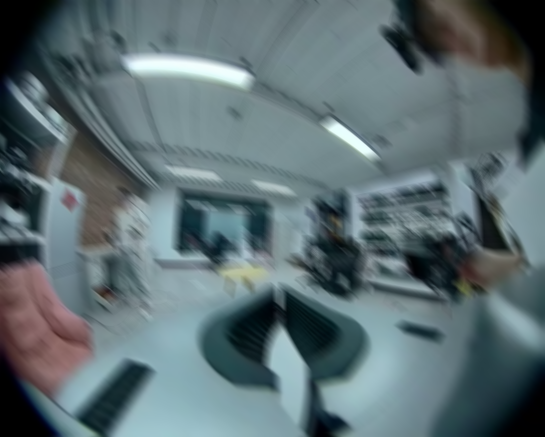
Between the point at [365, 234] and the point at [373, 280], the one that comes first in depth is the point at [373, 280].
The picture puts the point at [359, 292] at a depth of 2.3 m.
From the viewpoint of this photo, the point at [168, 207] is 4.0 m away.
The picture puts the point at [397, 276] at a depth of 2.3 m.
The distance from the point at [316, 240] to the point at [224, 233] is 4.0 m.
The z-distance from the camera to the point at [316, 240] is 6.0 m.
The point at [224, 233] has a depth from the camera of 5.0 m.
